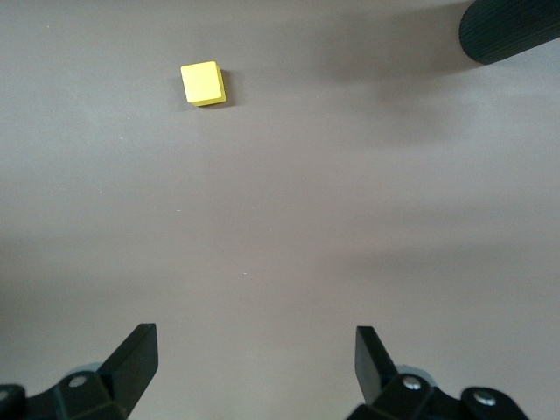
Query: With x increasing toward the image's left edge, which of the black cylinder at x=499, y=30 or the yellow block at x=203, y=80 has the larger x?
Result: the yellow block
Query: Which is horizontally closer to the image's right edge, the yellow block at x=203, y=80 or the black cylinder at x=499, y=30?
Result: the black cylinder
